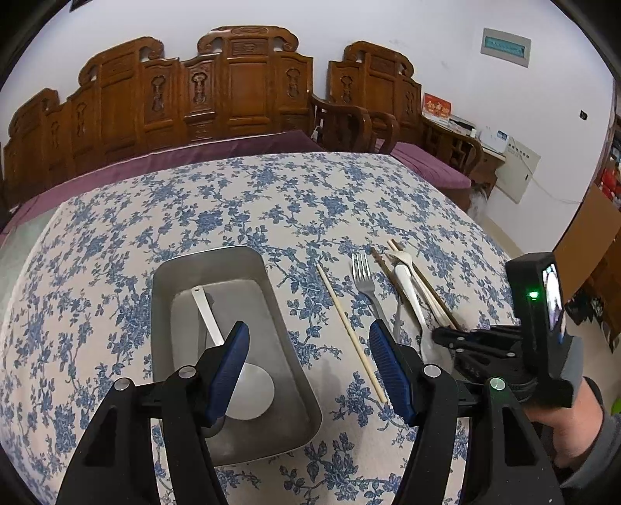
In this image, is the point at column 133, row 347 over 10 centimetres away from the camera?
Yes.
What's the depth to the point at column 144, row 134?
84.7 centimetres.
Compare the depth of the point at column 338, row 145 and the point at column 430, row 348; which is closer to the camera?
The point at column 430, row 348.
Next: the point at column 274, row 267 or the point at column 298, row 342, which is closer to the camera?
The point at column 298, row 342.
What is the distance between the point at column 204, row 152 and the point at column 298, row 342, measured point to point?
94.9 centimetres.
At what distance from the camera does the point at column 204, row 152 appear?
87.1 centimetres.
If you measured straight from the point at column 144, row 134 to the point at column 338, row 145 with a ruler, what would you get?
95.6 centimetres.
